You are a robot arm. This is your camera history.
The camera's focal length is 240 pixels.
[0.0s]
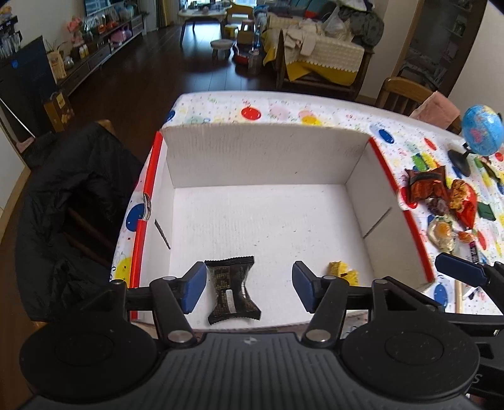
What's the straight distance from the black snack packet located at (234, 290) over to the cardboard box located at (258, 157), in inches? The distance is about 6.6 in.
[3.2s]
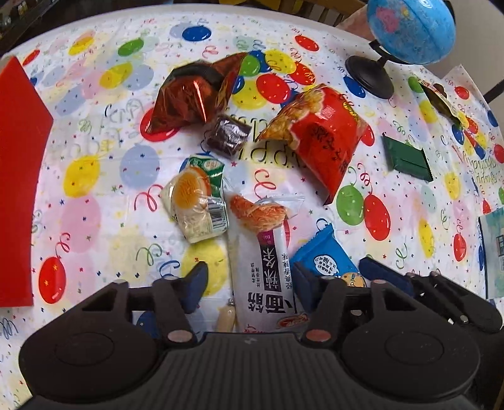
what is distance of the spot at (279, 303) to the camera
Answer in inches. 5.3 in.
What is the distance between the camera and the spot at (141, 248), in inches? Roughly 6.7 in.
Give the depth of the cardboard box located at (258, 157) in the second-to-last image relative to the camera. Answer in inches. Roughly 11.9 in from the viewpoint.
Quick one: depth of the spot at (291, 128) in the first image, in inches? It's roughly 10.6 in from the lens.
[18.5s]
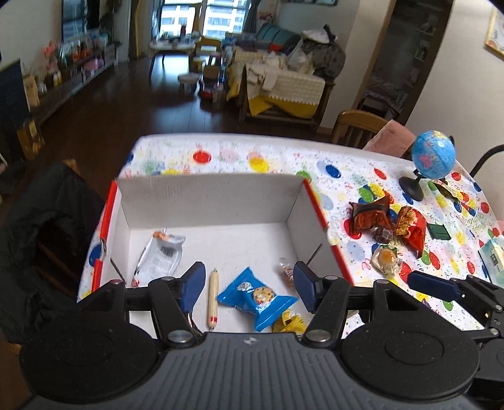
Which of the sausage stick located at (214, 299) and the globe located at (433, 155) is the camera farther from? The globe is deeper.
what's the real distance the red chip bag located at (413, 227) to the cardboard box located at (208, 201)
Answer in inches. My estimate is 15.9 in.
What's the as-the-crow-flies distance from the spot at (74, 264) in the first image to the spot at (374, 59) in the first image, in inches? Close to 93.3 in.
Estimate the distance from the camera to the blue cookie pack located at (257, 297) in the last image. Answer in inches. Approximately 10.8 in.
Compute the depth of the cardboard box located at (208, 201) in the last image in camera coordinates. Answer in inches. It's about 13.4 in away.
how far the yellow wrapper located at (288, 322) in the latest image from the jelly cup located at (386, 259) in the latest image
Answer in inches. I'd say 9.0 in.
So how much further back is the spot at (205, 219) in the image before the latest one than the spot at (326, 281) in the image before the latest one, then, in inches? By about 2.3 in.
